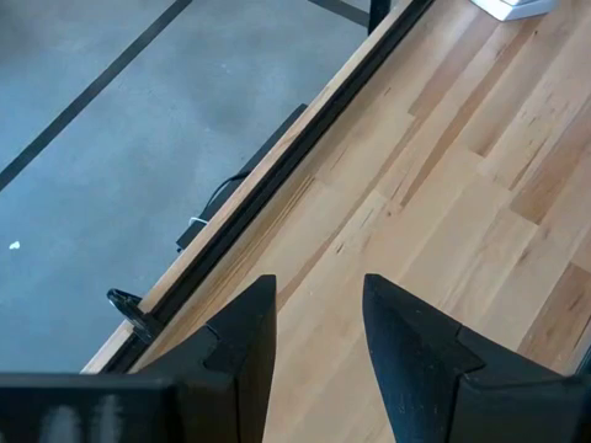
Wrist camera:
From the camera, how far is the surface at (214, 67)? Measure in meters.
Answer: 1.733 meters
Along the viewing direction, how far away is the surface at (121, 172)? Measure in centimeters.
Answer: 159.7 centimeters
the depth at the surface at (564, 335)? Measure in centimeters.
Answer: 41.5 centimeters
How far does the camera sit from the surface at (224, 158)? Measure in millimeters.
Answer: 1568 millimeters
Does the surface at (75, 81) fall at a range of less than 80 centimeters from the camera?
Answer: no
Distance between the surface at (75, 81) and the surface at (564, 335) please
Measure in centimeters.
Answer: 203.5 centimeters
